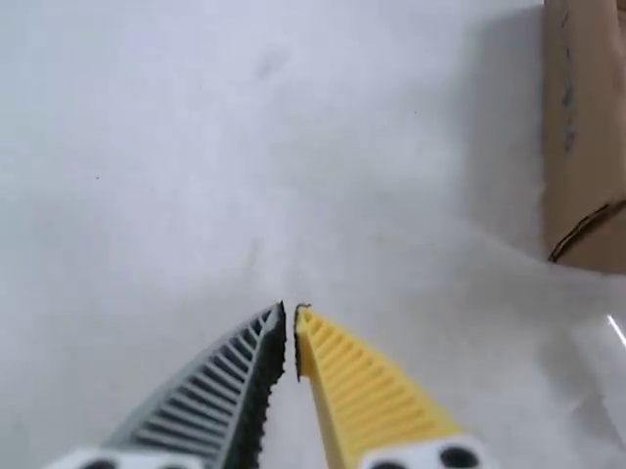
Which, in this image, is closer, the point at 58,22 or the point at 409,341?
the point at 409,341

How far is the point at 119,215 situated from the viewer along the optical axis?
0.626 feet

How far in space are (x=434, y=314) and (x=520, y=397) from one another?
4.0 cm

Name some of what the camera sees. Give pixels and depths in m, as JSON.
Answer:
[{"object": "table", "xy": [196, 148], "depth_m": 0.206}]

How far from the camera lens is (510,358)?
0.16 metres

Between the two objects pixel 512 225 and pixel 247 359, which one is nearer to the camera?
pixel 247 359

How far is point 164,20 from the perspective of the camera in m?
0.24

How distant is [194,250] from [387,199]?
8.5 centimetres

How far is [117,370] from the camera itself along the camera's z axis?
162 mm

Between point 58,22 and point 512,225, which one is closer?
point 512,225

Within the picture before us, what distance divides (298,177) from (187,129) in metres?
0.06

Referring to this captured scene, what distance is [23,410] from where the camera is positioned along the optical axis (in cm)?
15.7

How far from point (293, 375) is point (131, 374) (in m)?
0.06

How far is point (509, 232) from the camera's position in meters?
0.18

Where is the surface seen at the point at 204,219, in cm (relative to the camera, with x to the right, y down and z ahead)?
(-4.7, -0.7, 18.9)

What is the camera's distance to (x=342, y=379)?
0.321 ft

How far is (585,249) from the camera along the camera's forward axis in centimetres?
15.9

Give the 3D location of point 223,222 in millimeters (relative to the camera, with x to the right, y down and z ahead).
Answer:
(-39, -6, 188)
